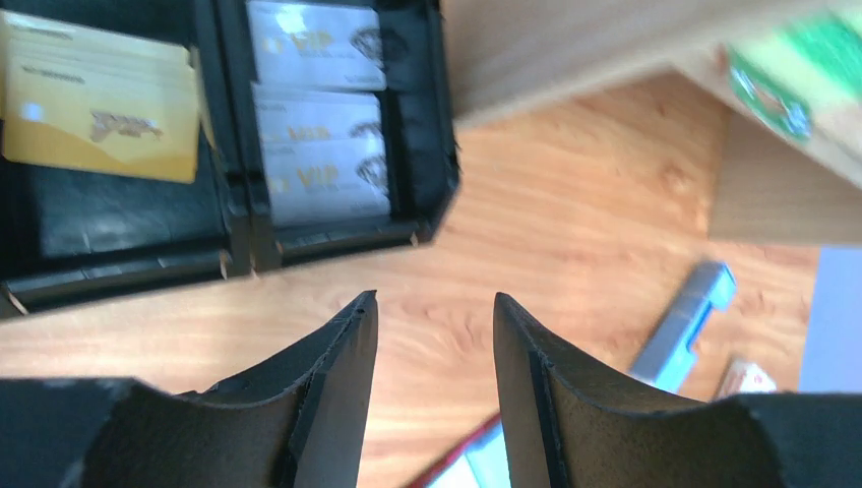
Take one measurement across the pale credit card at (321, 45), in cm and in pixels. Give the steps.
True size ~ 8.6 cm
Endpoints: (252, 41), (381, 49)
Size in pixels = sqrt((381 - 252)**2 + (49 - 41)**2) = 129 px
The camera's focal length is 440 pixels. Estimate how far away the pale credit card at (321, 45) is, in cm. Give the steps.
Depth = focal length * true size / size in pixels = 440 * 8.6 / 129 = 29.3 cm
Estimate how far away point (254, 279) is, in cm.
29.1
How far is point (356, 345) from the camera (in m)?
0.101
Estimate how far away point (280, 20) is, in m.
0.281
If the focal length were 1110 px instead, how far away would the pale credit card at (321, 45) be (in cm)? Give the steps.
Depth = focal length * true size / size in pixels = 1110 * 8.6 / 129 = 74.0 cm
